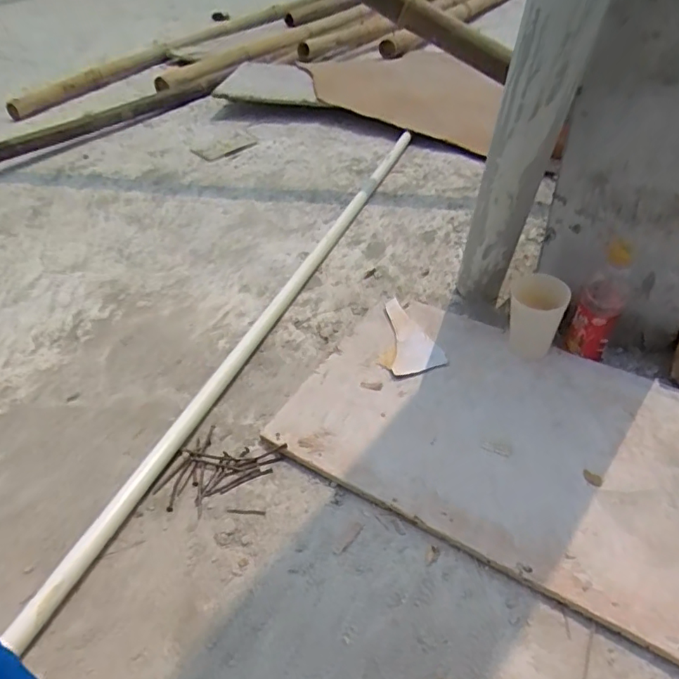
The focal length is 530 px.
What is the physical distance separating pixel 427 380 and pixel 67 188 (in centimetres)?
101.9

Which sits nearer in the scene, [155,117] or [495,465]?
[495,465]

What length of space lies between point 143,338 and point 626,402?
72.4cm

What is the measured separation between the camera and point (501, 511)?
23.76 inches

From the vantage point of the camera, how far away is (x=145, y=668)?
514 mm

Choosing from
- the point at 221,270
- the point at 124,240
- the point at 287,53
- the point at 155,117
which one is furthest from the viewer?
the point at 287,53

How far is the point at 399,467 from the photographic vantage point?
64.6 cm

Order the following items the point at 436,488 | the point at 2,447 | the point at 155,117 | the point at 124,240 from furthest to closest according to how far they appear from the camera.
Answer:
1. the point at 155,117
2. the point at 124,240
3. the point at 2,447
4. the point at 436,488

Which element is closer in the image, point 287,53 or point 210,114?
point 210,114

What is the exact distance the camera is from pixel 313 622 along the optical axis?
536 mm

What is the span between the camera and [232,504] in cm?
64.0

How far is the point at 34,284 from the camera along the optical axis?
0.992m

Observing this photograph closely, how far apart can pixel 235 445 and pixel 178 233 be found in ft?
1.884

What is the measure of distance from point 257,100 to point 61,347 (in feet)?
3.483

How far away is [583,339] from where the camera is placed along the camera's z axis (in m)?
0.755

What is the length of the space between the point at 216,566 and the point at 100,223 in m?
0.814

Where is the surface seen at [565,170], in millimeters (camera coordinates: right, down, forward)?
(292, -218, 690)

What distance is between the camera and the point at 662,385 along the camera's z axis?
2.382 feet

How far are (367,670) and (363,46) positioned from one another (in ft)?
7.410

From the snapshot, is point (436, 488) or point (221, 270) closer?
point (436, 488)

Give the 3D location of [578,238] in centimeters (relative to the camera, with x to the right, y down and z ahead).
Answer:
(32.6, -13.8, 73.1)

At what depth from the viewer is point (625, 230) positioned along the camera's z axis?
698 millimetres

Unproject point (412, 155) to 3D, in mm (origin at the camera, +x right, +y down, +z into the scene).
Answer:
(188, -471, 1371)
